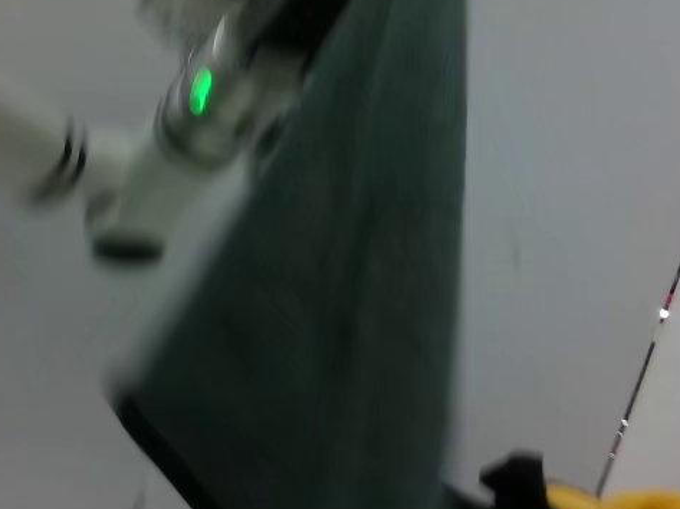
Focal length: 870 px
Please tell me the depth of the surface at (499,9) as seen from the camera. Report lengths in centimetres. Reply in plain English.
Answer:
I'd estimate 81.0 centimeters.
Depth reading at the surface at (59,453) (centimetres)? Reply in plain English.
Answer:
Around 71.8 centimeters.
Roughly how far is the surface at (591,332) from the surface at (65,357) in the actual scene (centimetres)? Reply in plain English.
Answer:
That's roughly 48.1 centimeters.
What's the depth of the surface at (63,256) in this frame (centimetres)? Reply in plain English.
Answer:
I'd estimate 72.6 centimeters.
